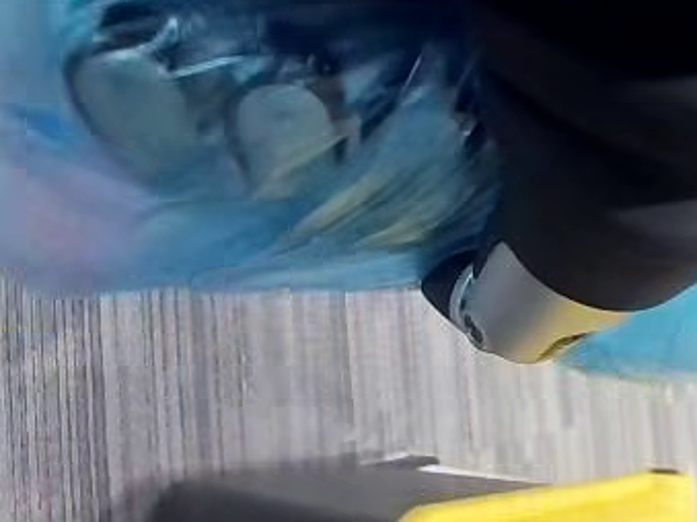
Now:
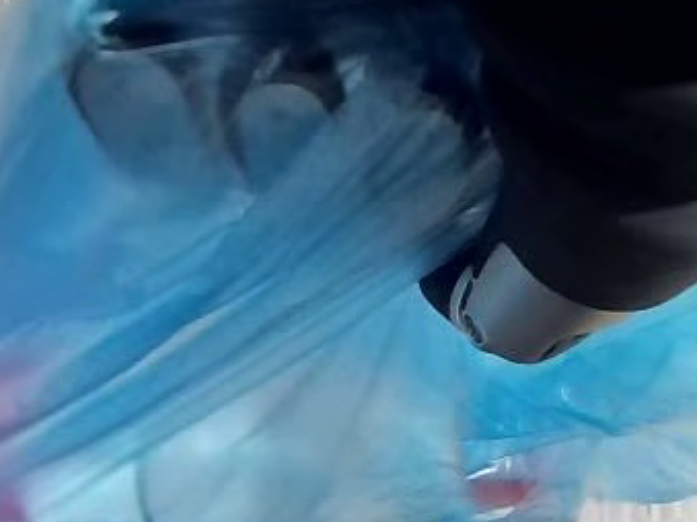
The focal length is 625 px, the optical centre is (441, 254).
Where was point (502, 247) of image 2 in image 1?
on the gripper
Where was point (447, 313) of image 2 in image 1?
on the gripper
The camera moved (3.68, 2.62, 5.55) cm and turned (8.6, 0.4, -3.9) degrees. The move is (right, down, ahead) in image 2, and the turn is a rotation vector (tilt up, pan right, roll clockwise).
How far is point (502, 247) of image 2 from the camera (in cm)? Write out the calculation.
Match in image 1: it moves with the camera, so can't triangulate
Depth by eye ≈ 9.2 cm
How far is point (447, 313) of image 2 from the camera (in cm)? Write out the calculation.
Match in image 1: it moves with the camera, so can't triangulate
Depth by eye ≈ 11.4 cm
